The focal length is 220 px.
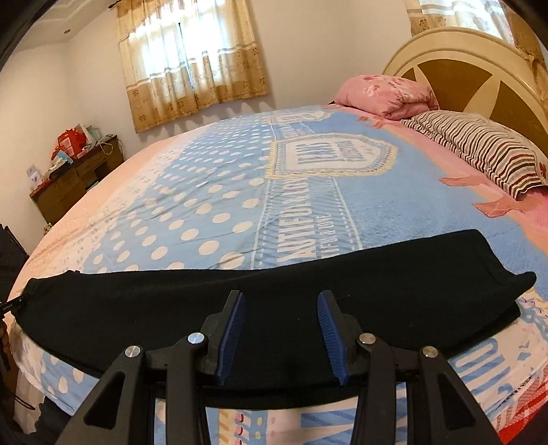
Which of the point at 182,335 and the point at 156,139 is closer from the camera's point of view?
the point at 182,335

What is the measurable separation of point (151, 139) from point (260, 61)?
1522mm

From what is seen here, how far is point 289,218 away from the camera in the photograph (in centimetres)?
31.9

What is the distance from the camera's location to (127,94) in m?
1.783

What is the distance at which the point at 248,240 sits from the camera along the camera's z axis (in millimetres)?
296

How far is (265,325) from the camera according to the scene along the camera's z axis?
178mm

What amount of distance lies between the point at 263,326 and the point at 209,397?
8.4 cm

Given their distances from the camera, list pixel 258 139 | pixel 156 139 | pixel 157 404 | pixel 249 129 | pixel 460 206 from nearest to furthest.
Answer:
pixel 157 404, pixel 460 206, pixel 258 139, pixel 249 129, pixel 156 139

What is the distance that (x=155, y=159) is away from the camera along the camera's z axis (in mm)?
883

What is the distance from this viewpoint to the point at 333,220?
0.956 feet

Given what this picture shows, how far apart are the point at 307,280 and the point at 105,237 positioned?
0.469 m

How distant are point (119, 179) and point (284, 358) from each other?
3.355ft

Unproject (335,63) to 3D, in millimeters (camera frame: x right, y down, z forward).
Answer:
(623, -1675, 1774)

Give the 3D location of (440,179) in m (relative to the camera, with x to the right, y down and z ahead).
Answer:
(0.328, -0.093, 0.334)

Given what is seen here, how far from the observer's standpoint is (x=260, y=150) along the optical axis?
612 mm

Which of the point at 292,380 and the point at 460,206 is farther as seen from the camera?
the point at 460,206

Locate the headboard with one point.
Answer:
(466, 65)

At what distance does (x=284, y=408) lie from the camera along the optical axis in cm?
12.0

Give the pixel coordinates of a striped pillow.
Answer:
(484,150)
